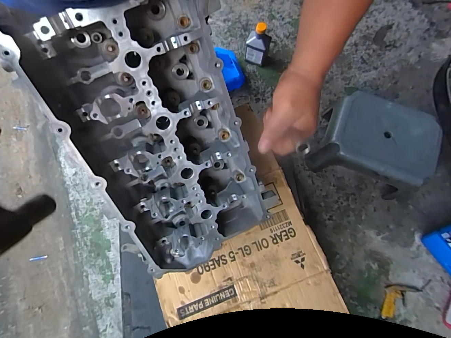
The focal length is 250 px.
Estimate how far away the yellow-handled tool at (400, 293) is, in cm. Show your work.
Edges: (386, 319), (429, 279)
Physical size across the view ≈ 21.2 cm
Apparent size = sqrt((429 - 386)^2 + (319 - 279)^2) = 59 px
Distance = focal length * physical size / apparent size = 250 * 21.2 / 59 = 89.8 cm
